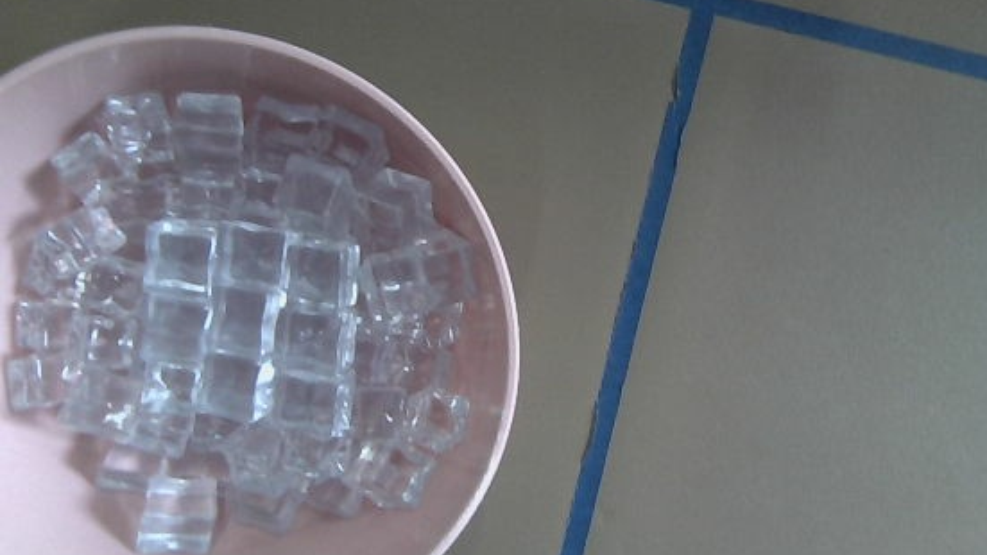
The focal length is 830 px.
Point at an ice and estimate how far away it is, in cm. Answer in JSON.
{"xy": [181, 509], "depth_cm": 30.7}
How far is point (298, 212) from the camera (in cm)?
29.8
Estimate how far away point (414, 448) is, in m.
0.31
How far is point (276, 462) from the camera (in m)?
0.31
